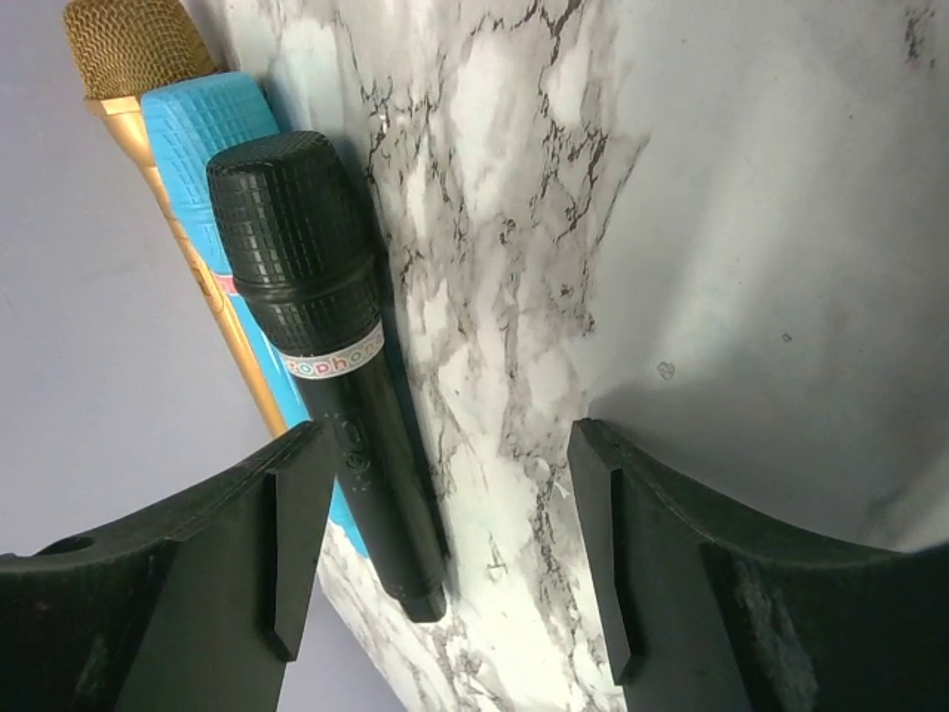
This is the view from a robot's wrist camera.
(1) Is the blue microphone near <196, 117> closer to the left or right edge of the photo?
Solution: left
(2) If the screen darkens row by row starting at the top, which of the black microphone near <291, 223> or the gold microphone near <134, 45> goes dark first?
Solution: the gold microphone
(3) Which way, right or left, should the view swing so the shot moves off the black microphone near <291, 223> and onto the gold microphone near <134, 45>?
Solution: left
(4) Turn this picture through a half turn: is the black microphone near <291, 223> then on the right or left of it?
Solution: right
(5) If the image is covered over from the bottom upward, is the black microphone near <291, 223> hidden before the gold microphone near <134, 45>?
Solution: yes
